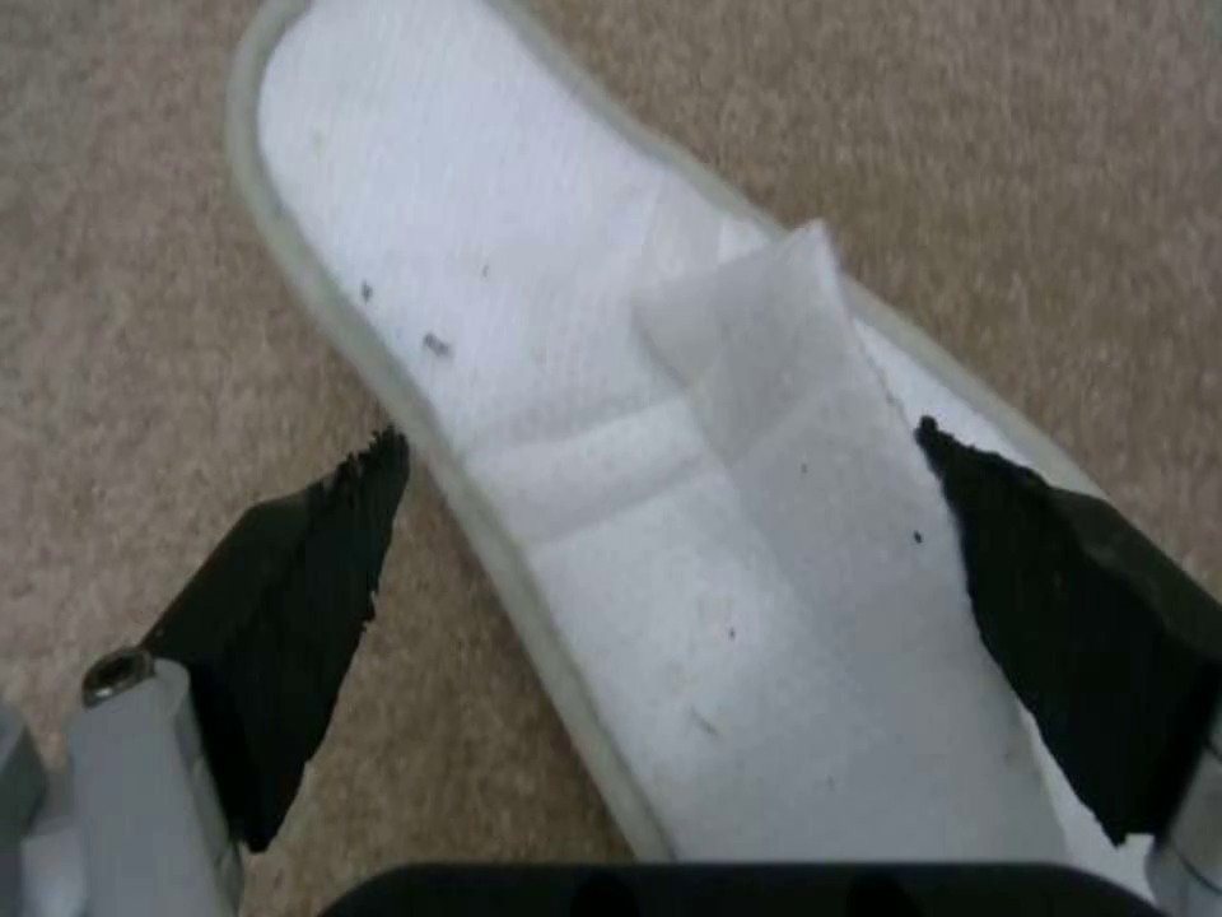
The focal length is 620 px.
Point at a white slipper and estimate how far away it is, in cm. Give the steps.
Location: (642, 392)
Edges: (491, 576), (908, 323)
Apparent size = sqrt((908 - 491)^2 + (576 - 323)^2) = 488 px
Actual size: about 11.7 cm
Distance from the camera = focal length * actual size / apparent size = 620 * 11.7 / 488 = 14.9 cm
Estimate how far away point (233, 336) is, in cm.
16.7
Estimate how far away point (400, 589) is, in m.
0.150
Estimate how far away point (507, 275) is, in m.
0.159
